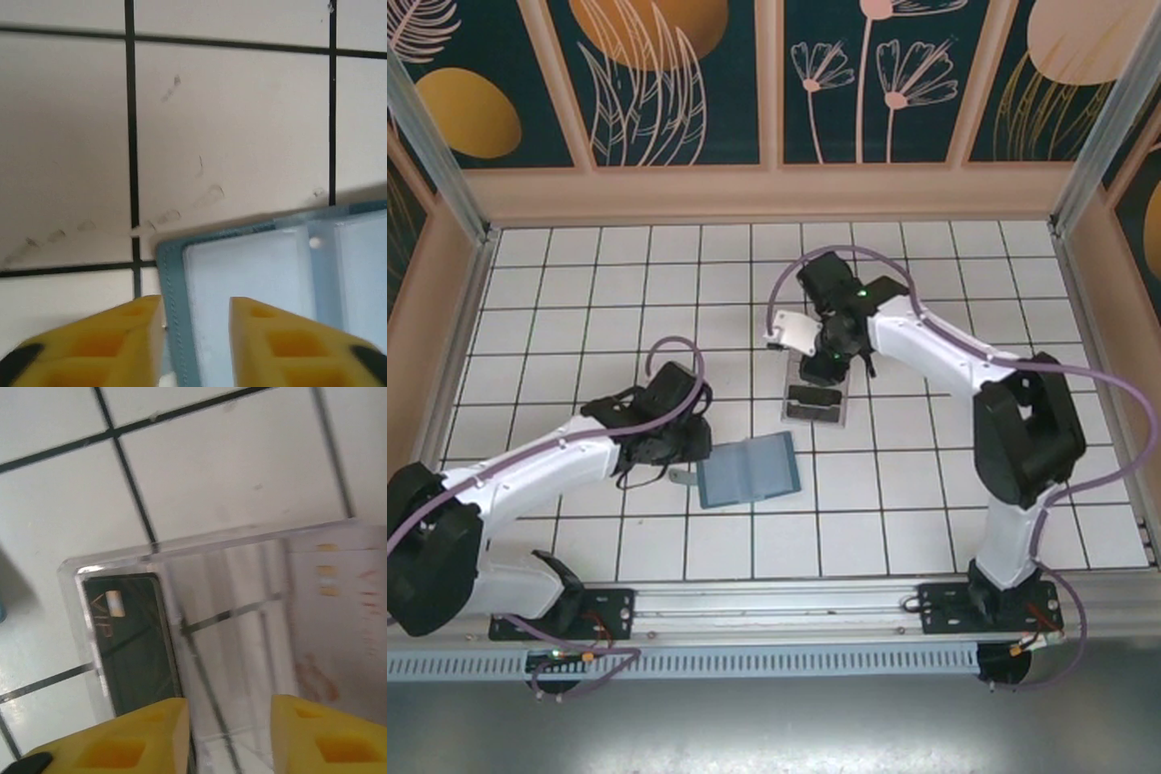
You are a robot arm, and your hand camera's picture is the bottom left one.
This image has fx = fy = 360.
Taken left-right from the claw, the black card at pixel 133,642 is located 4 cm to the left.
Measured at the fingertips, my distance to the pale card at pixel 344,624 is 6 cm.
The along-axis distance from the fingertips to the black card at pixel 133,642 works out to 4 cm.
